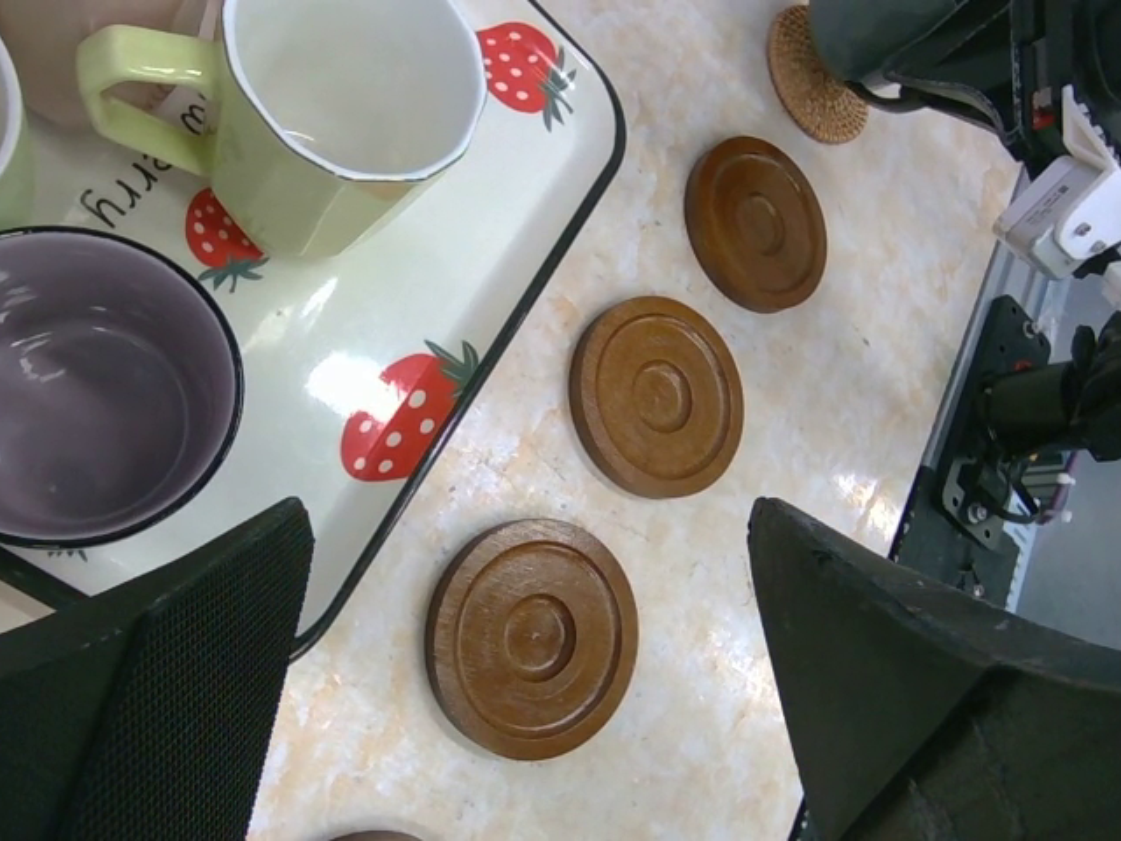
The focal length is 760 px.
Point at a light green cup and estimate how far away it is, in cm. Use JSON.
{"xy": [344, 79], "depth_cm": 28.8}
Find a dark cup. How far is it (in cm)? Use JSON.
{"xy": [55, 367], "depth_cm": 27.2}
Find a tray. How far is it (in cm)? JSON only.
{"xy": [384, 323], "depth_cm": 34.3}
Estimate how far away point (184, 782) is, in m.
0.094
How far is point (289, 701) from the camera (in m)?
0.305
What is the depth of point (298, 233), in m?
0.280
